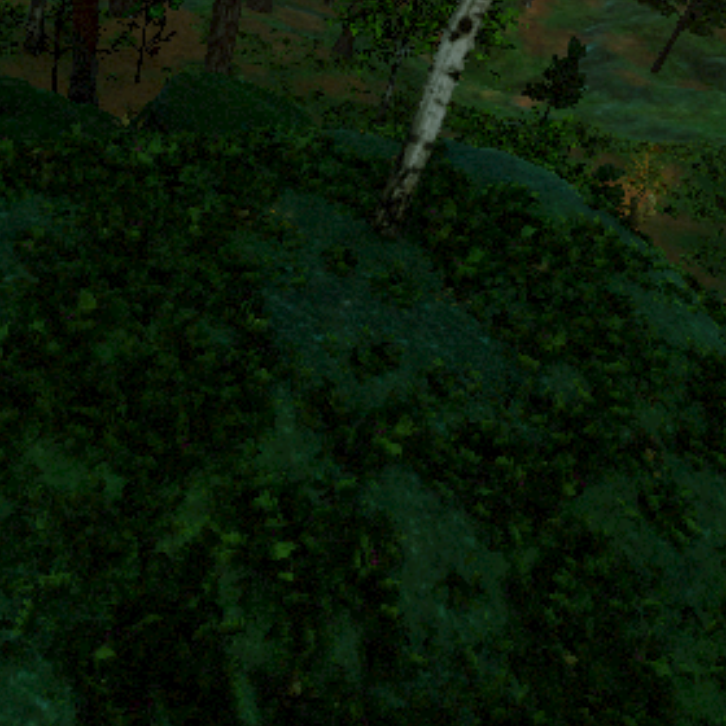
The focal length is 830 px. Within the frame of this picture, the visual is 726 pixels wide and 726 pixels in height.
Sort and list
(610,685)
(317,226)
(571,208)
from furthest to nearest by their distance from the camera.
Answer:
(571,208) → (317,226) → (610,685)

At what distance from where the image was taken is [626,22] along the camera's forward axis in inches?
1968

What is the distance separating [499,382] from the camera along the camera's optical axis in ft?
39.0

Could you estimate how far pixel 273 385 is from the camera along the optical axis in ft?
33.1

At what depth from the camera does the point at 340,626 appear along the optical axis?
9.21 meters

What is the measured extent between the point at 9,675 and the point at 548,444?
7053 millimetres

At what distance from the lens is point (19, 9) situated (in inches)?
1273

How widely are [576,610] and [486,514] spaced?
5.98ft

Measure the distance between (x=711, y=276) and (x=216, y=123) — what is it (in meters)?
19.3

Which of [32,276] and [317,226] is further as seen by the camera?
[317,226]

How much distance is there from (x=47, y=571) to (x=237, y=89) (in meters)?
13.1

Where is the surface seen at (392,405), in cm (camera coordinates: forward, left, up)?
(1079, -29, -48)

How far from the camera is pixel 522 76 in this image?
4659cm

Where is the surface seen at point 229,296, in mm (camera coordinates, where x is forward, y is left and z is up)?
(10853, 1786, 892)

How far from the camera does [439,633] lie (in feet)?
32.9

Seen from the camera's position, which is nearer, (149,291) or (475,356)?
(149,291)

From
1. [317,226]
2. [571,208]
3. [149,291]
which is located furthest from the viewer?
[571,208]

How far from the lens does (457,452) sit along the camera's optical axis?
11.0 metres

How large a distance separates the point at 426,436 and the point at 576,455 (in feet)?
7.83

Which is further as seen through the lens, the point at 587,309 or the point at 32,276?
the point at 587,309

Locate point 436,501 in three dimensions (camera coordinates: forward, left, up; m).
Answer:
(10.48, -0.77, -1.58)

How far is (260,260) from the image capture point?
455 inches

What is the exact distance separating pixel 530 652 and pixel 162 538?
4.79 m
